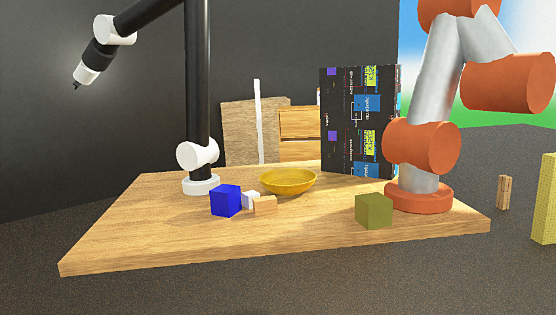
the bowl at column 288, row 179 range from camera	0.920 m.
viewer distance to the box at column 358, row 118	0.923 m.
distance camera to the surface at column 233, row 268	1.992 m.
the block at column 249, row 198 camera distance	0.763 m.
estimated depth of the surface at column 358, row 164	0.952 m.
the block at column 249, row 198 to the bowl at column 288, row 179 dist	0.184 m.
